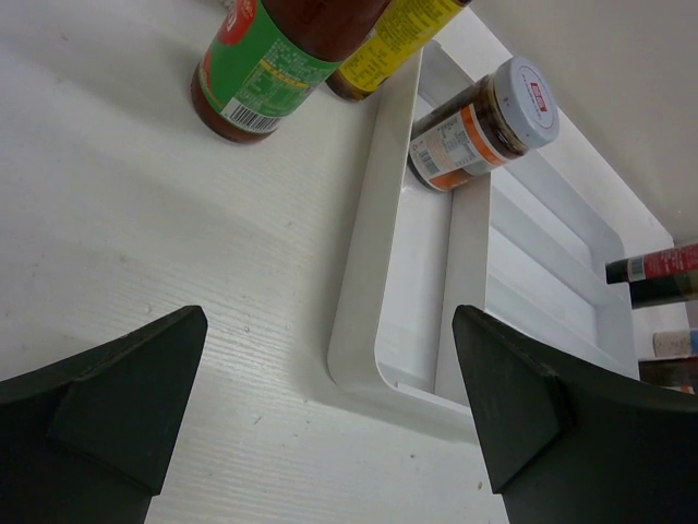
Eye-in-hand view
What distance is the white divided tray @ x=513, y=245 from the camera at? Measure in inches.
15.8
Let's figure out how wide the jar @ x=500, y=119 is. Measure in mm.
58
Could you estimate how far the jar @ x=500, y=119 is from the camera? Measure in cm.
27.2
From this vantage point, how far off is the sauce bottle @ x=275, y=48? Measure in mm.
181
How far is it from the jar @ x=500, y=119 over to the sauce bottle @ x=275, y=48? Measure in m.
0.159
